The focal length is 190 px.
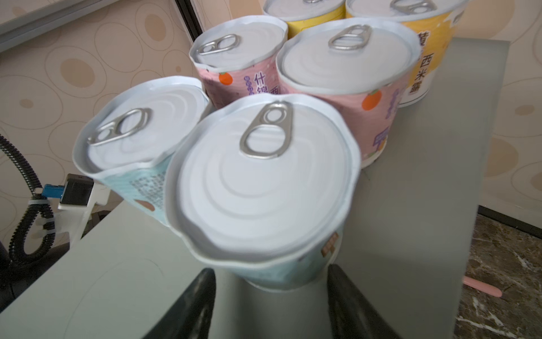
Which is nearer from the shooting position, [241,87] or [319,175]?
[319,175]

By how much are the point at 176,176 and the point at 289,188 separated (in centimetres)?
4.9

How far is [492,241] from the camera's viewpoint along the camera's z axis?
1.271 ft

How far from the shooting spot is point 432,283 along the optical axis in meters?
0.09

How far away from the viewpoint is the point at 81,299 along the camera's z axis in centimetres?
11.9

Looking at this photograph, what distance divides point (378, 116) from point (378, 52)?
0.03 m

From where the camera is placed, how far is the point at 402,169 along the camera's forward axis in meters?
0.13

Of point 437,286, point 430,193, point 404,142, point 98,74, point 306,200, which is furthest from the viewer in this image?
point 98,74

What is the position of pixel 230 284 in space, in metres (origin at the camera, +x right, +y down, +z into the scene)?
(-0.023, 0.062, 0.107)

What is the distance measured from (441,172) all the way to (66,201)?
384 mm

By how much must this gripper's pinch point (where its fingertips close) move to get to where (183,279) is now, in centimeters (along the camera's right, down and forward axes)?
(-5.1, 1.2, 2.0)

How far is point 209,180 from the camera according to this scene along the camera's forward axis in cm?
7.8

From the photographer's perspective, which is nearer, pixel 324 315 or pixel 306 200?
pixel 306 200

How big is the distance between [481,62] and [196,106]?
245 millimetres

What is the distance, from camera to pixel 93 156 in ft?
0.32

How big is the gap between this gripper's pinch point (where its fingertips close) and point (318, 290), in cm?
2.7

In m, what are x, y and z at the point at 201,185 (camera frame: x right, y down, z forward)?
(-0.028, 0.007, 0.078)

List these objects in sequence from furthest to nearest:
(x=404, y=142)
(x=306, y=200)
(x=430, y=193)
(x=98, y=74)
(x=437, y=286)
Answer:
(x=98, y=74) → (x=404, y=142) → (x=430, y=193) → (x=437, y=286) → (x=306, y=200)

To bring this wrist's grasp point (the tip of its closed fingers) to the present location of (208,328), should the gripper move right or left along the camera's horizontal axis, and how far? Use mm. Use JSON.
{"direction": "left", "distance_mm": 27}

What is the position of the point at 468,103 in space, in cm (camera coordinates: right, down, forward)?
(15.3, -4.7, 14.6)

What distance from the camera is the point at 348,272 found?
10.0 cm

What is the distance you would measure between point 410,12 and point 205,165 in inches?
5.99

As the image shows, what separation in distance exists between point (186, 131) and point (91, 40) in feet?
1.90

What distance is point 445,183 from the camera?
0.12 m

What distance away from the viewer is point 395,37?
0.10 metres

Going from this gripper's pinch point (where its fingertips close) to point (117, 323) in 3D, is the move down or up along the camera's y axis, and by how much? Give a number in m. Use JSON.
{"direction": "down", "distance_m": 0.032}
